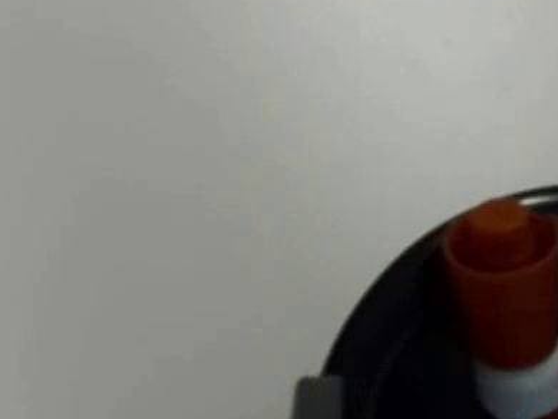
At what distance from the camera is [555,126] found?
285 millimetres

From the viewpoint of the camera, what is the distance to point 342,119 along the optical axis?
28.3cm

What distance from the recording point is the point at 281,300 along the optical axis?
271mm

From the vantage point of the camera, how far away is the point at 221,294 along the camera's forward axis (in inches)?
10.65

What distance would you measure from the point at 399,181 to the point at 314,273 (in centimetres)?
3.4

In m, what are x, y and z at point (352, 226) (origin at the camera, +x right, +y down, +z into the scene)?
(0.019, 0.005, 0.276)

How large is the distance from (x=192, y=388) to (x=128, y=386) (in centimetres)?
1.6

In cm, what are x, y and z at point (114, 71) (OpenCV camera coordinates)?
(-4.3, -3.6, 28.4)

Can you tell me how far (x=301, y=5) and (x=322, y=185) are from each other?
50 mm

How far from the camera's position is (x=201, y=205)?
0.906ft

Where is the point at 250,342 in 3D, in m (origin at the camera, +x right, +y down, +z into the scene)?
(-0.007, 0.034, 0.268)

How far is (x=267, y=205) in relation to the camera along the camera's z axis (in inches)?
10.89

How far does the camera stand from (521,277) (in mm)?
160

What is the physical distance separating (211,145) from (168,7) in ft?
0.13

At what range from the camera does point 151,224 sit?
27.4 cm

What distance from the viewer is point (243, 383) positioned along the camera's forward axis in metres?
0.27

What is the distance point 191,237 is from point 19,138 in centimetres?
5.1
